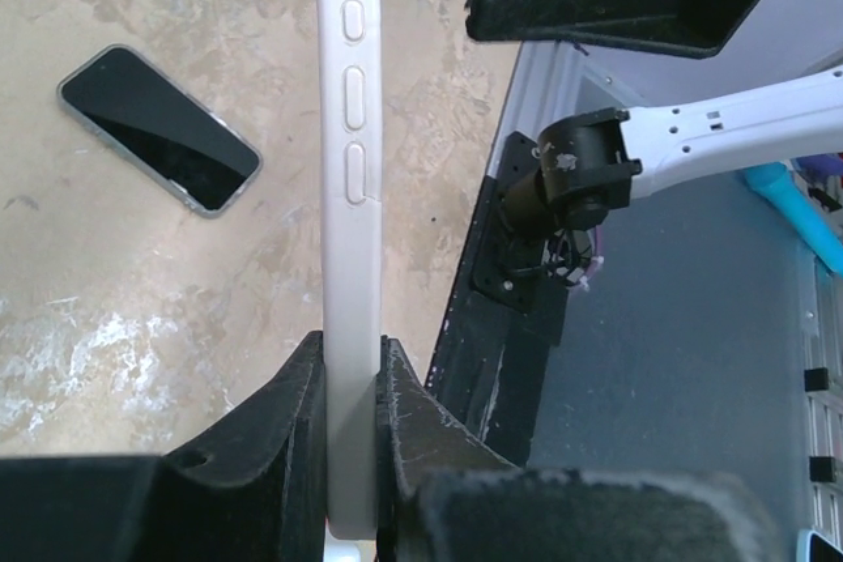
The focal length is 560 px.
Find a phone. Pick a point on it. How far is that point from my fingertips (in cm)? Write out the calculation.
Where the fingertips would meet: at (354, 345), depth ≈ 14.8 cm
Phone: at (116, 94), depth ≈ 43.2 cm
Ahead = object depth - fingertip depth = 43.2 - 14.8 = 28.4 cm
Right of the fingertips ≈ -20.0 cm
Down from the fingertips ≈ -14.7 cm
Total distance = √(ahead² + right² + down²) = √(28.4² + (-20.0)² + (-14.7)²) = 37.7 cm
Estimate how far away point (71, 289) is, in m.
0.38
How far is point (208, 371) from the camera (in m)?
0.41
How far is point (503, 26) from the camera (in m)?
0.14
